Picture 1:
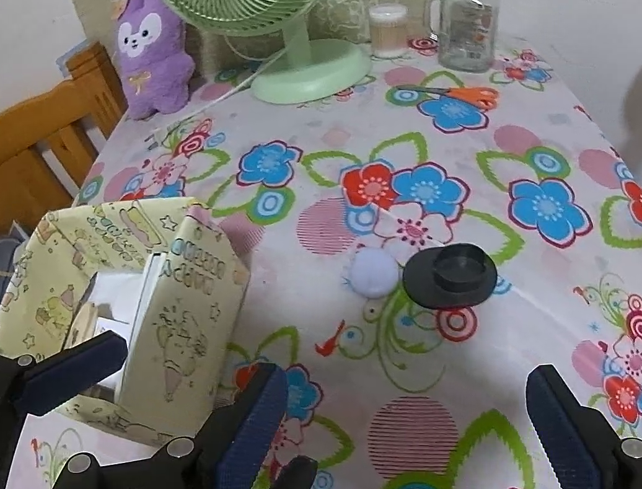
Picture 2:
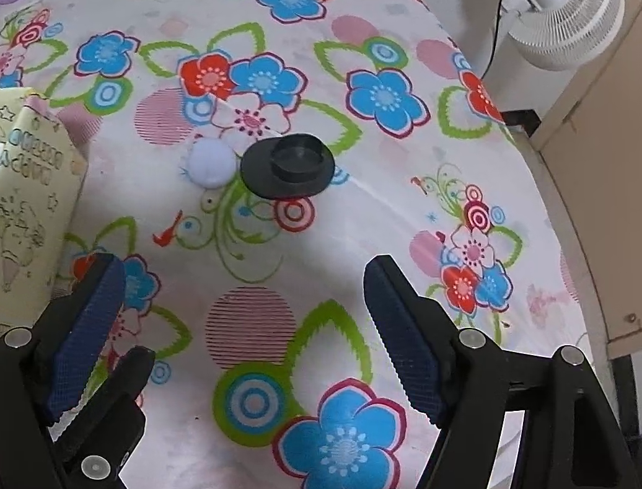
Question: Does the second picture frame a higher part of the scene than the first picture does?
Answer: no

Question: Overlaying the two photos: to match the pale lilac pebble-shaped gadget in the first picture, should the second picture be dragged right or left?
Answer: right

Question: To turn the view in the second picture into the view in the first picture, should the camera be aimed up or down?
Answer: up

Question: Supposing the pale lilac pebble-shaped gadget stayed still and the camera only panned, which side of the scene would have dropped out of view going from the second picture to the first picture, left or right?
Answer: right

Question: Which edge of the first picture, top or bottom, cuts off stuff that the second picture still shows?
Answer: bottom

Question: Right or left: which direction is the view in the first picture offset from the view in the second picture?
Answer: left

